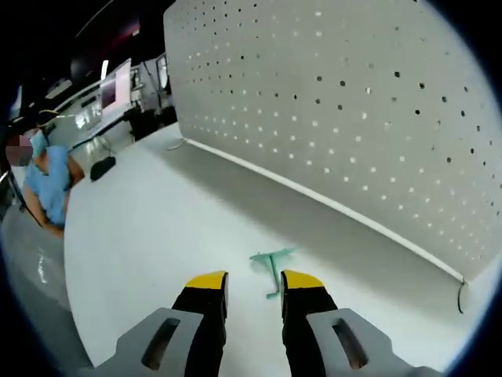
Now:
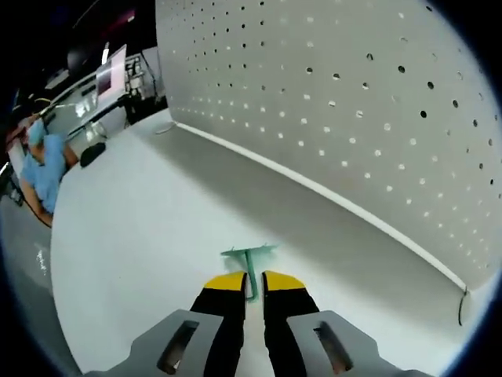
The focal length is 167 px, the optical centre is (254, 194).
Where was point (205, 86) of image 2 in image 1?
[218, 106]
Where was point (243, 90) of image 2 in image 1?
[256, 114]
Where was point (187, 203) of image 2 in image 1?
[209, 216]
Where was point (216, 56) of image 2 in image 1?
[229, 80]
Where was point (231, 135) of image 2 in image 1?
[244, 153]
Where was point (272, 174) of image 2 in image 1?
[283, 189]
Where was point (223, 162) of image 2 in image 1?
[238, 179]
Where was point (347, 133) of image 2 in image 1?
[347, 153]
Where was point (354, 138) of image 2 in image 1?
[354, 157]
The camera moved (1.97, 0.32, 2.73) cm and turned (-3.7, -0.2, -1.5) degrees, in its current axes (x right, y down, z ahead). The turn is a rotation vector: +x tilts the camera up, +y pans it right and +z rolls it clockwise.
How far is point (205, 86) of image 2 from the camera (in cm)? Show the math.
In image 1: (218, 106)
Lens distortion: too large to triangulate
Depth by eye ≈ 20.4 cm
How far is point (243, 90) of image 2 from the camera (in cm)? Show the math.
In image 1: (256, 114)
Lens distortion: too large to triangulate
Depth by eye ≈ 17.0 cm
